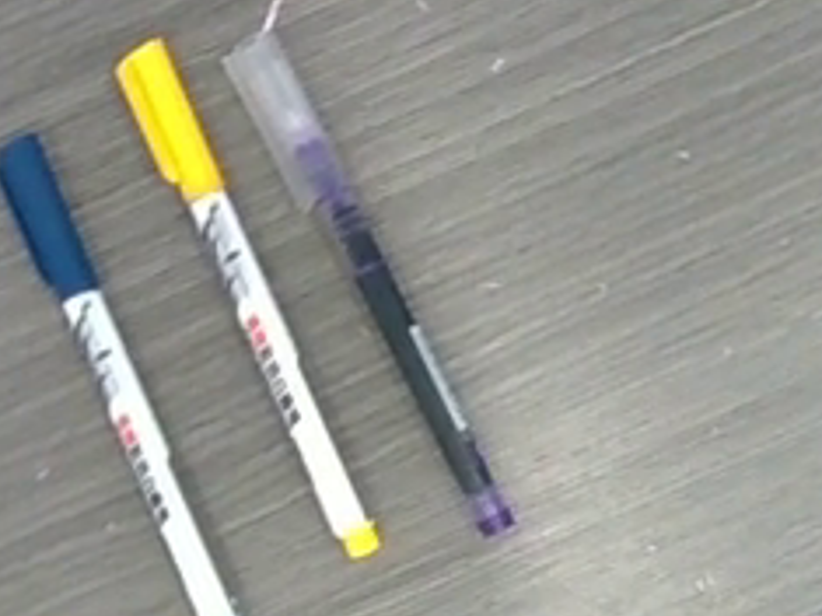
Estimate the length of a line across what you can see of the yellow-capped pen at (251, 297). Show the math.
Physical size ≈ 13.8 cm
Opposite edges: (136, 51), (371, 551)
Apparent size = √((371 - 136)² + (551 - 51)²) = 552 px
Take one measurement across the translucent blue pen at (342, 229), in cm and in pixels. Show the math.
Physical size ≈ 14.0 cm
Opposite edges: (245, 43), (500, 529)
Apparent size = √((500 - 245)² + (529 - 43)²) = 549 px
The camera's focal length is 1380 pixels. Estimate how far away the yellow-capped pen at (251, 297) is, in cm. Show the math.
Depth = focal length · physical size / apparent size = 1380 · 13.8 / 552 = 34.5 cm
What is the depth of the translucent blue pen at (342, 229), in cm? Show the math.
Depth = focal length · physical size / apparent size = 1380 · 14.0 / 549 = 35.2 cm
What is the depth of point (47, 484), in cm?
36.0
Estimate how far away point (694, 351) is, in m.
0.37
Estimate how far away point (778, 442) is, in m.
0.37
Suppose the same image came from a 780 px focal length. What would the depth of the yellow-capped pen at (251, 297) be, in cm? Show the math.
Depth = focal length · physical size / apparent size = 780 · 13.8 / 552 = 19.5 cm
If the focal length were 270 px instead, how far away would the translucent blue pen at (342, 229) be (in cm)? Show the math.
Depth = focal length · physical size / apparent size = 270 · 14.0 / 549 = 6.9 cm
